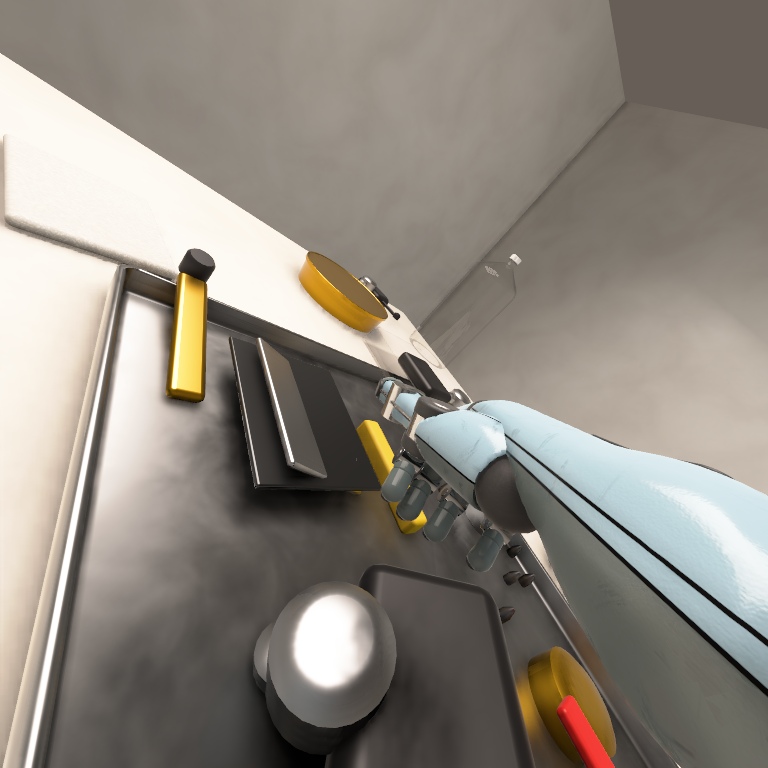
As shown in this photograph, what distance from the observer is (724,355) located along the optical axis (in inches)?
66.02

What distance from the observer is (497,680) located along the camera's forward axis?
0.207 m

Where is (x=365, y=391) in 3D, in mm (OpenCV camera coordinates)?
(-34, 14, 597)

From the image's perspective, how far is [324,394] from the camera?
1.394 ft

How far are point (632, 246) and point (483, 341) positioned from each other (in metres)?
1.092

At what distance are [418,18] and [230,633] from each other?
2402 mm

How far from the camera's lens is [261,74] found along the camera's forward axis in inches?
59.66

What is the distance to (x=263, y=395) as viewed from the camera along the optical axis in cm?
34.2

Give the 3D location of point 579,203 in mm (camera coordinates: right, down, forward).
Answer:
(1421, -1312, 2381)

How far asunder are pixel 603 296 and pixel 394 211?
1.484 m

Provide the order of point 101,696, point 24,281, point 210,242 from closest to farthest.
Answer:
point 101,696 < point 24,281 < point 210,242

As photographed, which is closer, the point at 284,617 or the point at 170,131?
the point at 284,617

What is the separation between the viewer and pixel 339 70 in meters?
1.614

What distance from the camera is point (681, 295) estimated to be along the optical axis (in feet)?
6.085

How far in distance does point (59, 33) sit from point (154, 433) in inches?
76.77

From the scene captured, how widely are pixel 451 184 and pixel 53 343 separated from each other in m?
2.503

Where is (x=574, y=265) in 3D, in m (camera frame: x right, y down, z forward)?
(1.335, -0.830, 2.295)

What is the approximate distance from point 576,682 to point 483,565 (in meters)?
0.306

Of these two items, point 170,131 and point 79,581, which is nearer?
point 79,581

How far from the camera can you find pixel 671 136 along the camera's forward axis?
2.088 metres

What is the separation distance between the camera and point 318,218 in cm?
205.9

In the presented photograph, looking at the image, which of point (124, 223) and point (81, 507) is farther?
point (124, 223)

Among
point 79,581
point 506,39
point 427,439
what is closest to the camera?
point 427,439
